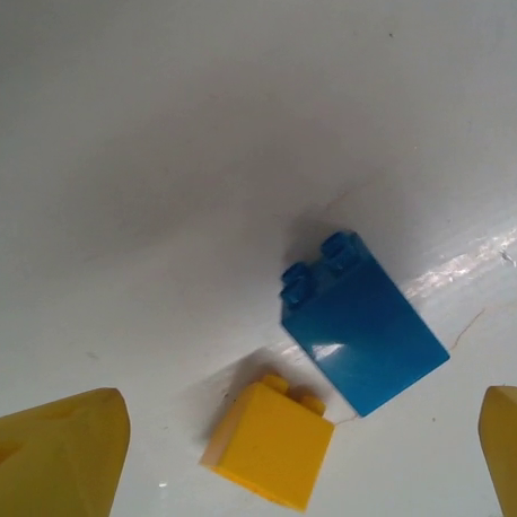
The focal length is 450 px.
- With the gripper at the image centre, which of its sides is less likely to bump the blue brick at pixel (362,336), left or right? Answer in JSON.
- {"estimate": "left"}
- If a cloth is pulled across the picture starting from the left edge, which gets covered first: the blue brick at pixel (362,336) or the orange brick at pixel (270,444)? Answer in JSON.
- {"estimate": "the orange brick"}
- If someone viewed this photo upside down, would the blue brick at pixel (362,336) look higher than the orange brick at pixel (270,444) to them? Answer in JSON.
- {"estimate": "no"}
